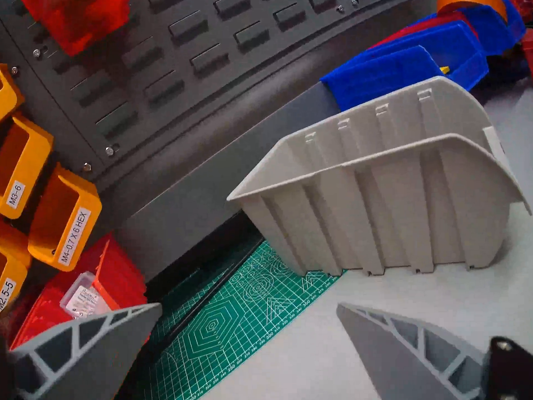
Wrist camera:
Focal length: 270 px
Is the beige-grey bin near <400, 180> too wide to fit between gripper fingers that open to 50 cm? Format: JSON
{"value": false}
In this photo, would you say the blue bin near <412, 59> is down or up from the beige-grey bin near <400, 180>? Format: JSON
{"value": "up"}
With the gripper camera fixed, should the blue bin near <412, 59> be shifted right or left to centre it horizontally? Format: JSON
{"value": "left"}
